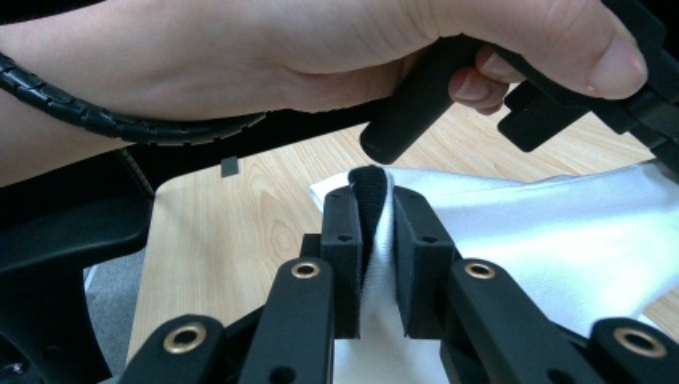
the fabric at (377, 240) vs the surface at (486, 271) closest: the surface at (486, 271)
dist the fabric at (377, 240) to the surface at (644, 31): 0.094 m
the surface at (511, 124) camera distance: 0.136 m
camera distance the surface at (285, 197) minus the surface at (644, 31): 0.271 m
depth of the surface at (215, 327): 0.056 m
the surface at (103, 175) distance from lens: 0.390 m
